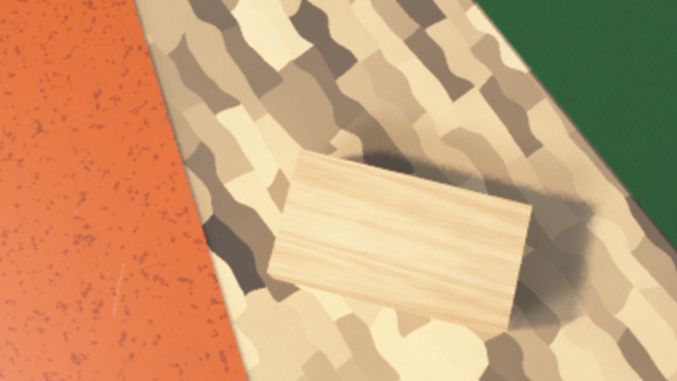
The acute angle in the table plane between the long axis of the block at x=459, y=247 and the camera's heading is 74°.
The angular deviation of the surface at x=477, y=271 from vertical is 90°.
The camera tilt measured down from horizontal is 81°.
